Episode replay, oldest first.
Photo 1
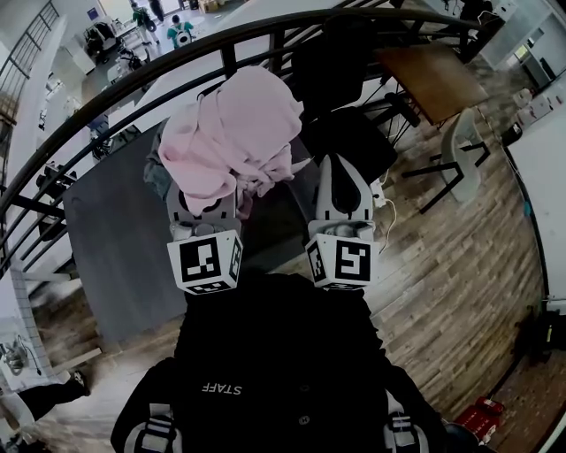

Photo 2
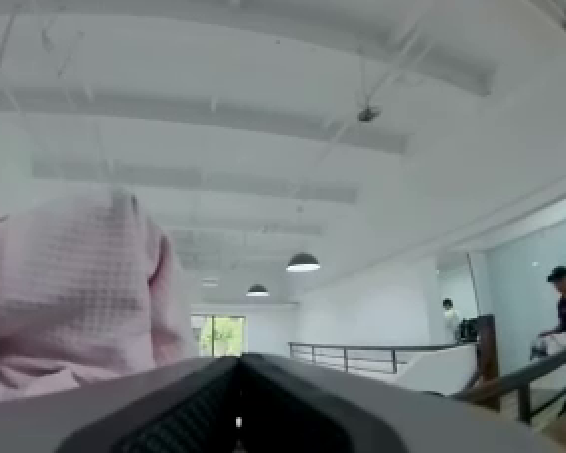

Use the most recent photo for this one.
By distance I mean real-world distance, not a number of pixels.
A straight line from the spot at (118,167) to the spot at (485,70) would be 496 cm long.
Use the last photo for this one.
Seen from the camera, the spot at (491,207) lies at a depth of 301 cm.
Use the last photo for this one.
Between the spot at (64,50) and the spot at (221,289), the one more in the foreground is the spot at (64,50).
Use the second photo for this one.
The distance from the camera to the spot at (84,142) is 338 cm.
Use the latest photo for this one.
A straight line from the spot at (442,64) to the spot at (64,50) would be 372 cm long.
